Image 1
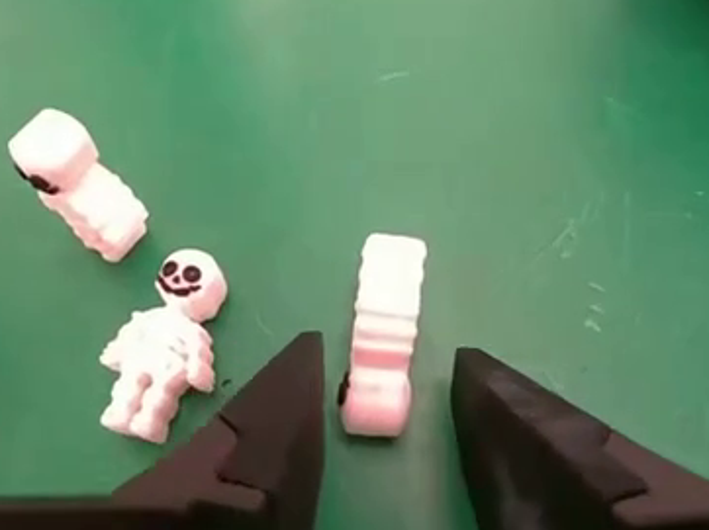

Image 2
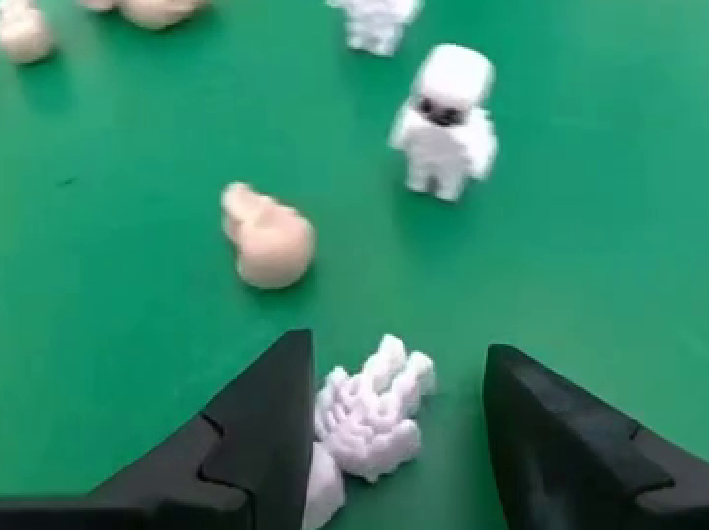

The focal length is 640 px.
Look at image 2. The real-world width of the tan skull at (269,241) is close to 0.7 inches.
